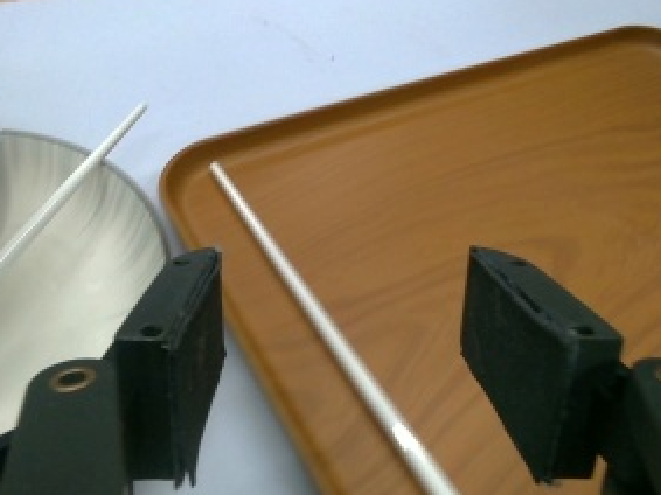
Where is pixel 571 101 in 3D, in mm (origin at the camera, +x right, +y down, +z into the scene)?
(145, -89, 320)

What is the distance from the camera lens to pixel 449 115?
0.968 ft

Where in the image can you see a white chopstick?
(337,346)

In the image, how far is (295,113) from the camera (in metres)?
0.285

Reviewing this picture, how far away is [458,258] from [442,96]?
127 mm

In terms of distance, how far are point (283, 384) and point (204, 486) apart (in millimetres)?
41

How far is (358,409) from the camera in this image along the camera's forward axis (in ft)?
0.560

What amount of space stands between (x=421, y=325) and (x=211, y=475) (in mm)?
93

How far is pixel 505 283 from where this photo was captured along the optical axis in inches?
3.60

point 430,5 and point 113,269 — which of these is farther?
point 430,5

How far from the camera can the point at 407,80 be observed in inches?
12.59

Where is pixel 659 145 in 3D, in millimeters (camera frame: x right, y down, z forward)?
(183, -57, 296)

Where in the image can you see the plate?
(101, 288)

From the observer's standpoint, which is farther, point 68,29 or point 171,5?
point 171,5

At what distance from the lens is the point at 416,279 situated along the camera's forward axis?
0.211 m

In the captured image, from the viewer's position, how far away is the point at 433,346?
190 millimetres

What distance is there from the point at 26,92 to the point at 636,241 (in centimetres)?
32.2

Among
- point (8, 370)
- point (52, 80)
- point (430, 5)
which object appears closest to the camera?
point (8, 370)

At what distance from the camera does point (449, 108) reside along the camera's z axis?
300 millimetres
